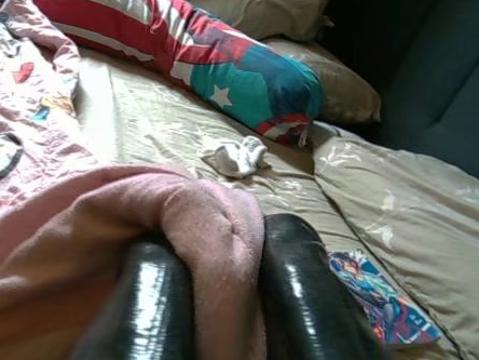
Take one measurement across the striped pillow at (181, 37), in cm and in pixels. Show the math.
Actual span ~ 19.8 cm
Edge pixels: (164, 73), (197, 8)
Span in pixels = sqrt((197 - 164)**2 + (73 - 8)**2) = 73 px
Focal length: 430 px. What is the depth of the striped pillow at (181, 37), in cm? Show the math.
Depth = focal length * actual span / span in pixels = 430 * 19.8 / 73 = 116.6 cm
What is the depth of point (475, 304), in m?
0.679
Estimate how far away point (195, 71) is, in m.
1.135
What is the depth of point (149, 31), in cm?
116.2
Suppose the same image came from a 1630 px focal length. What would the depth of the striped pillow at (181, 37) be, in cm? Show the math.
Depth = focal length * actual span / span in pixels = 1630 * 19.8 / 73 = 442.1 cm
